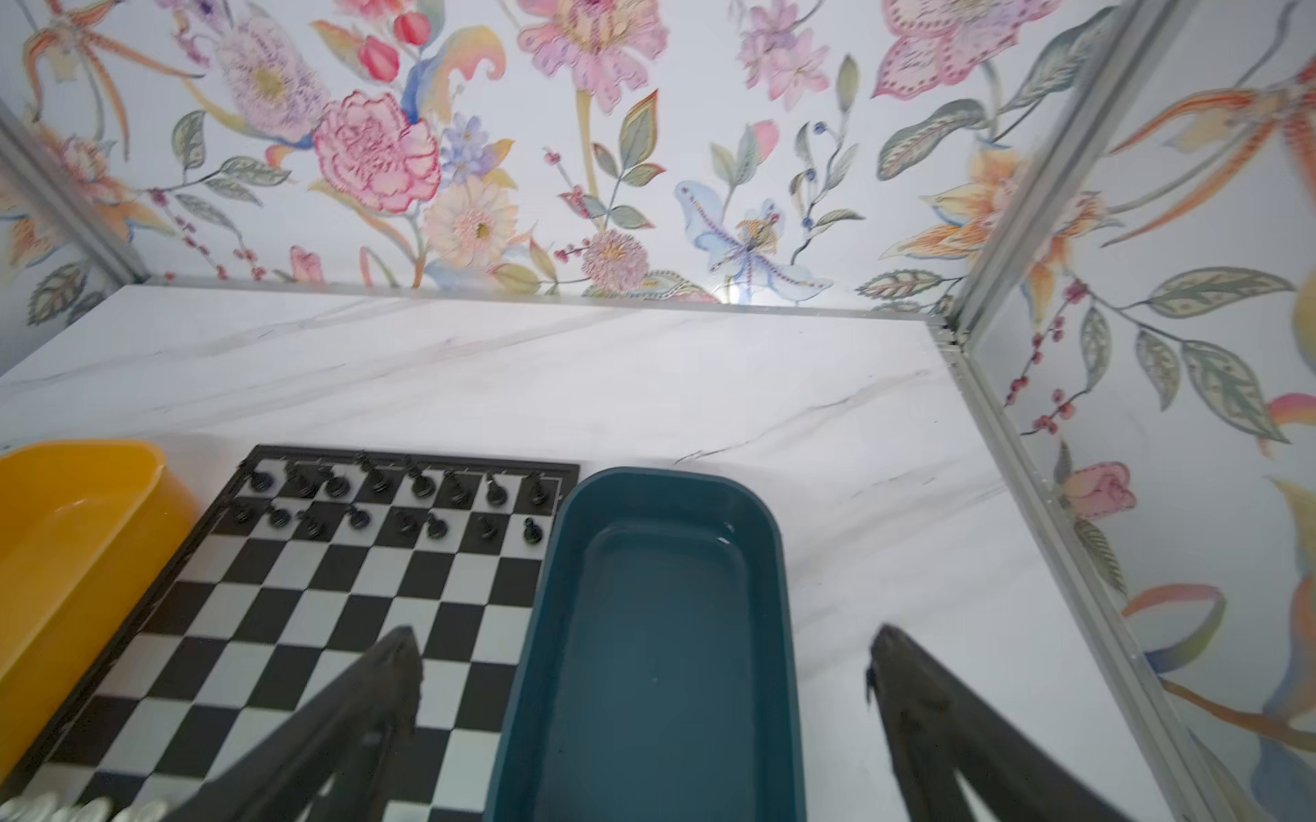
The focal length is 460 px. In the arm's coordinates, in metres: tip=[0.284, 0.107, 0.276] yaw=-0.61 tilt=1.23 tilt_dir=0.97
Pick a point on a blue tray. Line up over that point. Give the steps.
Blue tray: at (651, 726)
Where the gripper would land: (643, 789)
Offset right in the picture ≈ 0.005 m
Offset up in the picture ≈ 0.031 m
Picture right, in the arm's axes = (cos(yaw), sin(yaw)) = (cos(-0.61), sin(-0.61)) = (0.820, -0.573)
Picture up, in the arm's axes = (-sin(yaw), cos(yaw)) = (0.573, 0.820)
Move = offset right × picture right + offset up × picture up = 0.005 × (0.820, -0.573) + 0.031 × (0.573, 0.820) = (0.022, 0.023) m
Target = tip + move = (0.284, 0.107) + (0.022, 0.023) = (0.306, 0.130) m
Distance to move = √(0.022² + 0.023²) = 0.032 m
Lined up to begin with (within 0.02 m)? 0.032 ≥ 0.02, so no
